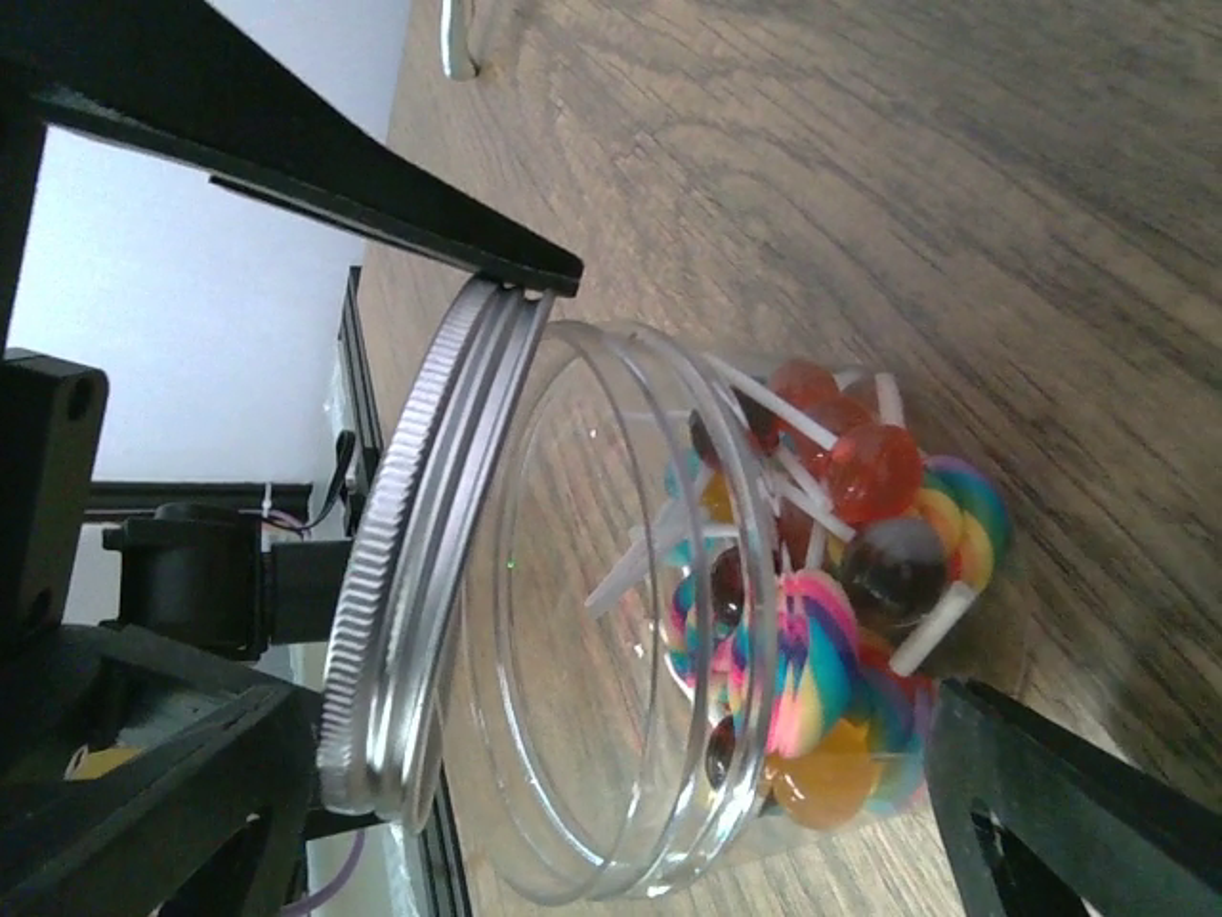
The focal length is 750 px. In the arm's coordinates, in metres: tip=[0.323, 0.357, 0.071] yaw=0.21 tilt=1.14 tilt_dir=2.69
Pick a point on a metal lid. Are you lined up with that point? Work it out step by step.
Metal lid: at (392, 631)
Spot straight below the gripper: (619, 727)
Gap right in the picture: about 0.003 m
Gap up in the picture: about 0.013 m
Picture right, in the arm's axes = (cos(yaw), sin(yaw)) = (cos(0.21), sin(0.21)) = (0.978, 0.208)
Picture up, in the arm's axes = (-sin(yaw), cos(yaw)) = (-0.208, 0.978)
Move = gap right * picture right + gap up * picture up = 0.003 * (0.978, 0.208) + 0.013 * (-0.208, 0.978) = (0.000, 0.013) m
New position = tip + move = (0.323, 0.357) + (0.000, 0.013) = (0.323, 0.370) m
Length of the move = sqrt(0.000^2 + 0.013^2) = 0.013 m
Lined up (within 0.02 m)? 0.013 < 0.02, so yes
